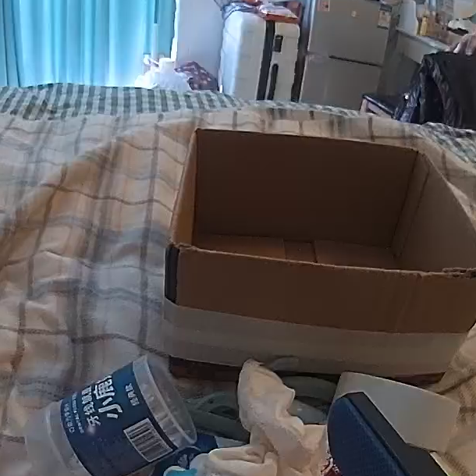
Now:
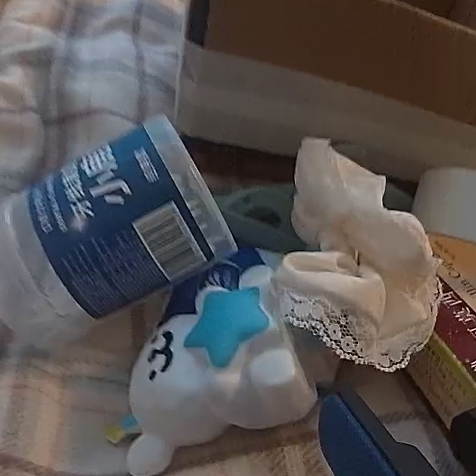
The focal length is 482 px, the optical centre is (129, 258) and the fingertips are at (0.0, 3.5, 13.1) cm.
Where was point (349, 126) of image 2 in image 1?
[283, 345]
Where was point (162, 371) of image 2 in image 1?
out of view
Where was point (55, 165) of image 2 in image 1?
[80, 376]
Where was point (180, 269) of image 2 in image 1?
[155, 456]
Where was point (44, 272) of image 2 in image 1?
[70, 456]
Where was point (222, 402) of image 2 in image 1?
out of view
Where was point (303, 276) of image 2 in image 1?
[219, 463]
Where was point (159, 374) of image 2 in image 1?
out of view
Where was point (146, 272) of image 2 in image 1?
[133, 458]
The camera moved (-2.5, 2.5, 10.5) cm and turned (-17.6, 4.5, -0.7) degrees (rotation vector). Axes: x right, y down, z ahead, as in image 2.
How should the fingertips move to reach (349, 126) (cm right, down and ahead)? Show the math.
Same point in image 1: (283, 345)
Lens distortion: too large to triangulate
Depth by eye ≈ 19.4 cm
Right of the camera ≈ 9.8 cm
Down from the camera ≈ -5.9 cm
From the fingertips = (right, down, depth) − fingertips = (9.8, -5.9, 19.4) − (0.0, 3.5, 13.1) = (9.8, -9.4, 6.3) cm
Between the fingers? no
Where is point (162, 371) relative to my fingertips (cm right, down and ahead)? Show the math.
Same point in image 1: out of view, so can't triangulate
Depth by eye ≈ 14.3 cm
Right of the camera = (x − centre x) × depth / focal length = (162 − 129) × 14.3 / 482 = 1.0 cm
Down from the camera = (y − centre y) × depth / focal length = (371 − 258) × 14.3 / 482 = 3.4 cm
From the fingertips = (right, down, depth) − fingertips = (1.0, 3.4, 14.3) − (0.0, 3.5, 13.1) = (1.0, -0.1, 1.2) cm
Between the fingers? maybe
